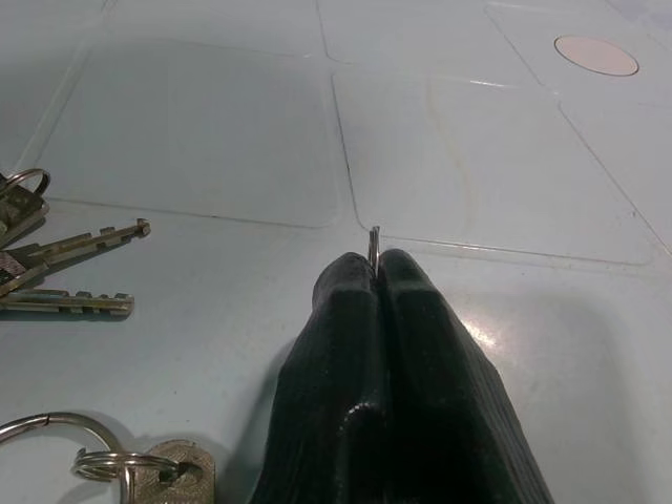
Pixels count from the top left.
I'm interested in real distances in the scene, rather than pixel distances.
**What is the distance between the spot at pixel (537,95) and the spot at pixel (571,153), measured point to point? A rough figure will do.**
approximately 2 inches

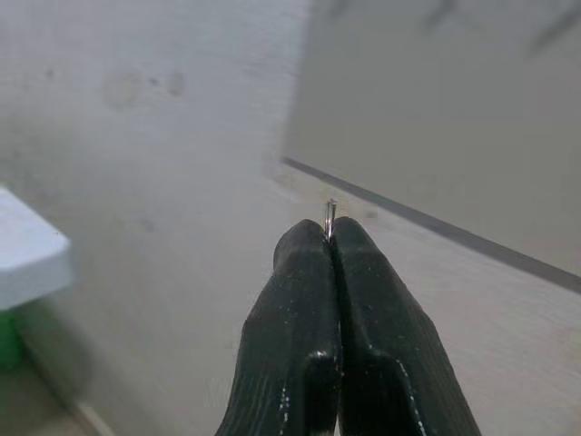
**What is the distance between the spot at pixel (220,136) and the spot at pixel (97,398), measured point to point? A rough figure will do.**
approximately 30 inches

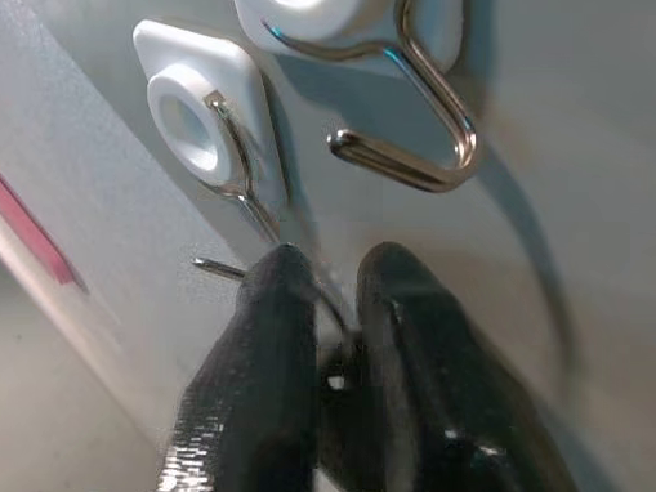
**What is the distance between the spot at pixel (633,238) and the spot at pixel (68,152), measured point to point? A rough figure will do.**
approximately 11 inches

